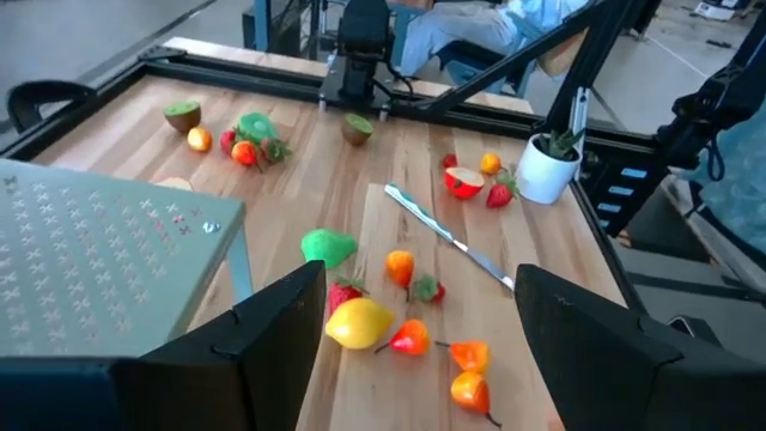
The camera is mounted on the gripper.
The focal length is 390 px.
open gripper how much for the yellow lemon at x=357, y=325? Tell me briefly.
Around 45 mm across.

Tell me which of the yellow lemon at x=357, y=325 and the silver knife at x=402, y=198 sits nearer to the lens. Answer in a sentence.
That would be the yellow lemon.

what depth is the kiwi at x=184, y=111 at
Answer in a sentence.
Its depth is about 535 mm.

